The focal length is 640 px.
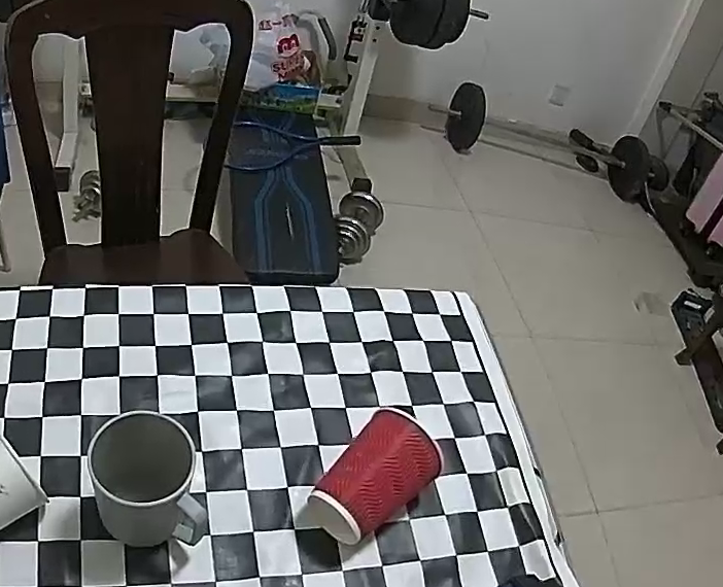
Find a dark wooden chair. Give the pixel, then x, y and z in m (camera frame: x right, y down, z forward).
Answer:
(128,112), at (-0.374, -0.314, 0.986)

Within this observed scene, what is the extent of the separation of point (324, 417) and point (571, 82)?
2406mm

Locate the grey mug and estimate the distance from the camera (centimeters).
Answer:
[141,477], 47.5 centimeters

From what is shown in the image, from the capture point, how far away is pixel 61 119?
2.031 meters

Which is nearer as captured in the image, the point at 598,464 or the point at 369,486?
the point at 369,486

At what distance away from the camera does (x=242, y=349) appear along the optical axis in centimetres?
64.2

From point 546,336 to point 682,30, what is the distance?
1668mm

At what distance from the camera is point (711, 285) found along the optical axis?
2.384 metres

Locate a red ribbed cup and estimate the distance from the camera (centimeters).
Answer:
(376,473), 50.9 centimeters

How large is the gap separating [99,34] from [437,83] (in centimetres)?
176.8

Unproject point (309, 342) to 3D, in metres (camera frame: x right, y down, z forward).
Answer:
(-0.055, 0.052, 0.674)

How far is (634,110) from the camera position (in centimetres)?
272.1

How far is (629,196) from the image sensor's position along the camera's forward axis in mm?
2668

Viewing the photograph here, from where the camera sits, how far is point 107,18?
886 millimetres

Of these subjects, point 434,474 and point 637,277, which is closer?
point 434,474

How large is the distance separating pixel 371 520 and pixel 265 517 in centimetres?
9.5

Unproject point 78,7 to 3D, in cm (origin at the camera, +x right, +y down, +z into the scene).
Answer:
(-40.8, -46.5, 85.1)

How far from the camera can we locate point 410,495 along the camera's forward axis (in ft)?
1.737

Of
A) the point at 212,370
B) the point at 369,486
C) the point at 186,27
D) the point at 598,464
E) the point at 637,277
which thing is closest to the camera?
the point at 369,486

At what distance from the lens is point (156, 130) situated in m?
1.033
